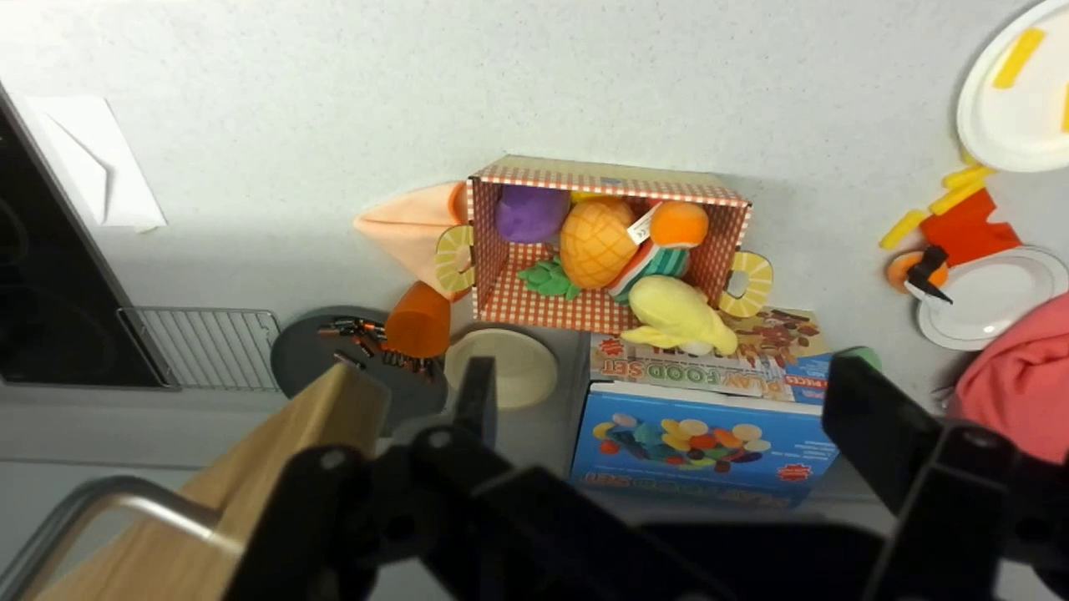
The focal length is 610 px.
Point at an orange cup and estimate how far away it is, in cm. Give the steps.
Pixel: (417, 322)
Opposite edges: (395, 307), (448, 343)
Apparent span = √((448 - 395)² + (343 - 307)²) = 64 px
Real span ≈ 8.0 cm
Depth = focal length · real span / apparent span = 610 · 8.0 / 64 = 76.2 cm
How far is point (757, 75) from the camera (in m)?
0.594
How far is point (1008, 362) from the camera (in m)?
0.760
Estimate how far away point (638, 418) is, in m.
0.670
